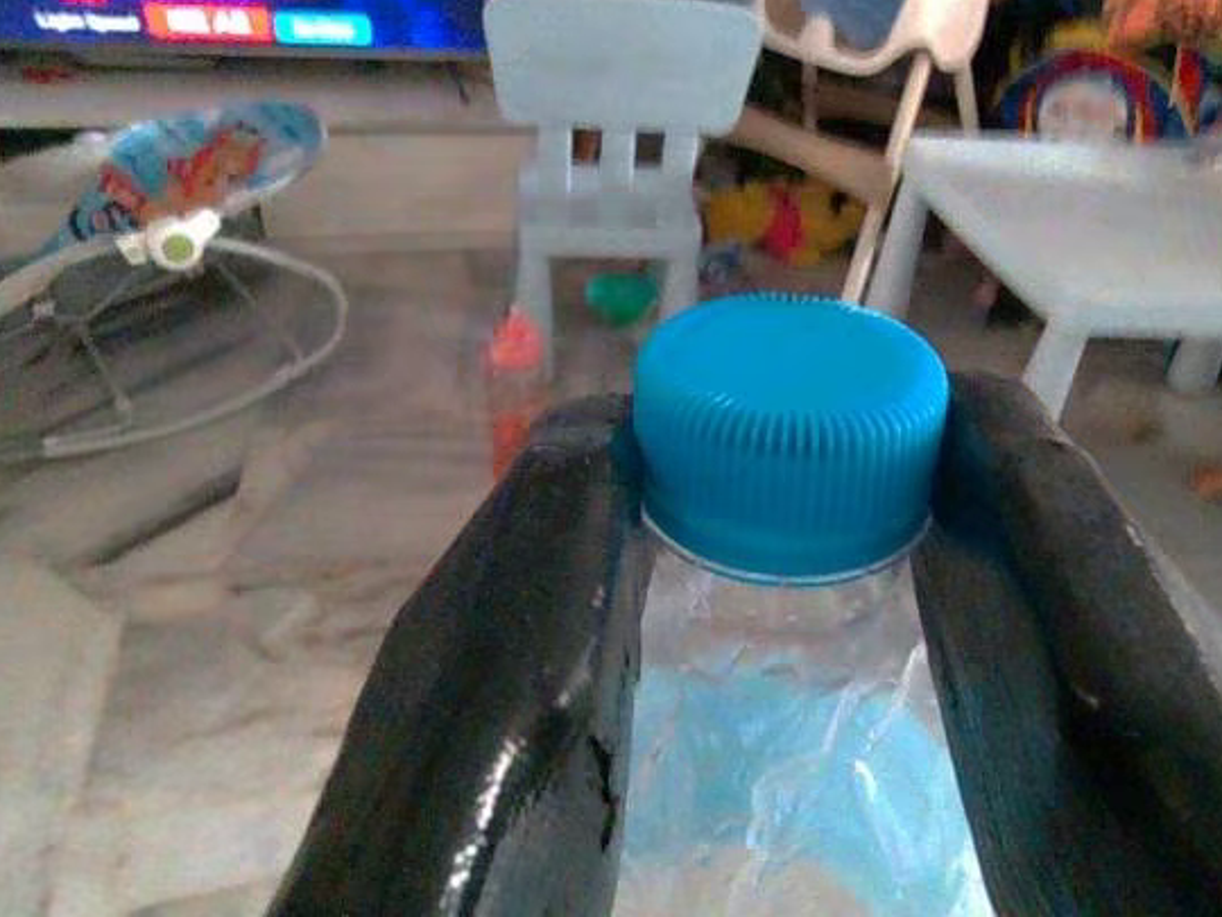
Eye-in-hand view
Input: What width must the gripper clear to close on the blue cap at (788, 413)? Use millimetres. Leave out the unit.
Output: 28
